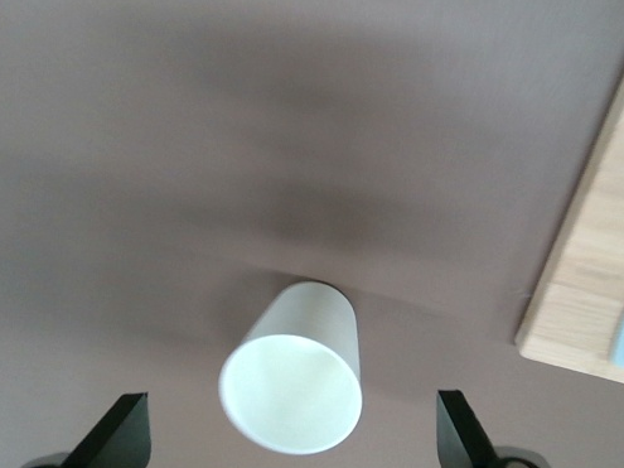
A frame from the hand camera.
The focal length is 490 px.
Is the spot at (588, 124) in excess of 0.37 meters from the lens?

nope

Say the depth of the cup located at (291, 415).

0.28 meters

I'm checking: the spot at (201, 339) further than 0.7 meters from the camera?

nope

The cup located at (291, 415) to the spot at (588, 124), how far?

0.23 meters

Give me the range from the camera to the spot at (0, 437).

0.42 meters

How far would I have to move to get from the spot at (0, 437) to the spot at (561, 339) in a straight line?

0.45 meters

Estimate, in the real 3D scene, the distance from the spot at (400, 63) to the spot at (512, 228).

0.11 meters

what depth is the spot at (532, 236) at

0.28 meters

